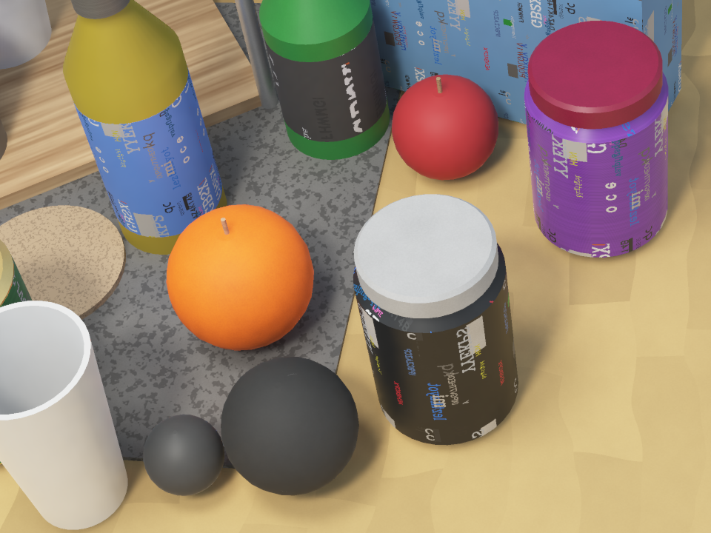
Operator: Can I get the width of the jar near x=436, y=318?
(1) 2.7in (2) 13.9in (3) 8.1in (4) 4.7in
Robot: 1
Operator: I'm wondering whether the ball near x=289, y=426 is less wide than 5.7in.
(1) Yes (2) No
Robot: 1
Operator: Depth estimate for the coaster near x=67, y=255, please.
(1) 19.2in (2) 36.6in (3) 133.9in (4) 70.0in
Robot: 2
Operator: how far away is the jar near x=436, y=318 from the cup near x=64, y=430
(1) 26.3in (2) 13.5in (3) 51.2in (4) 6.9in
Robot: 4
